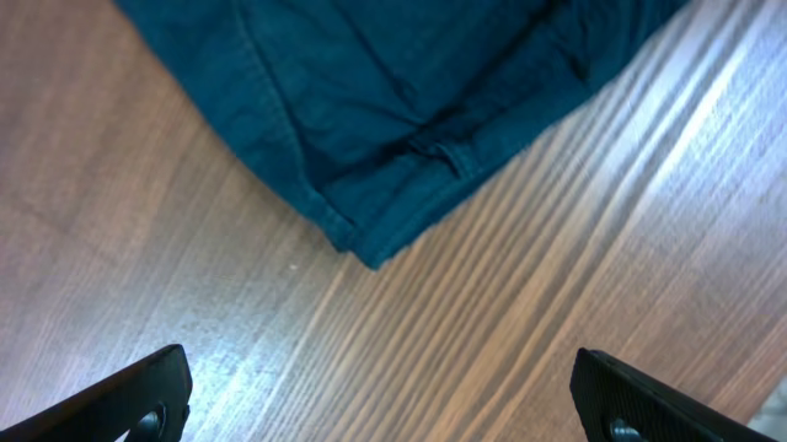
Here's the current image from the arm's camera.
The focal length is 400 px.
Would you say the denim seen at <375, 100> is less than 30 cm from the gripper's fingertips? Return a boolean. True
